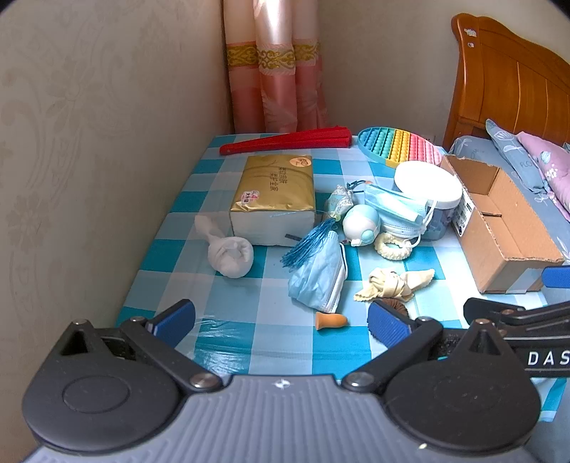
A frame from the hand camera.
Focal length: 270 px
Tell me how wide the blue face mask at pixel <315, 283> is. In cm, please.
approx. 4.7 centimeters

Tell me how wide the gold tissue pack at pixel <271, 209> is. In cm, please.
approx. 9.3 centimeters

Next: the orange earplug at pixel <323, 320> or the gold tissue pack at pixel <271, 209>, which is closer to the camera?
the orange earplug

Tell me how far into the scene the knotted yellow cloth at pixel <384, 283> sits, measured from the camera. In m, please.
approx. 0.255 meters

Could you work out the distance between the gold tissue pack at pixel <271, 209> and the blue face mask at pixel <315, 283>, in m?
approx. 0.093 meters

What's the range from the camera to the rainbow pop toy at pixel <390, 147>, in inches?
approx. 20.0 inches

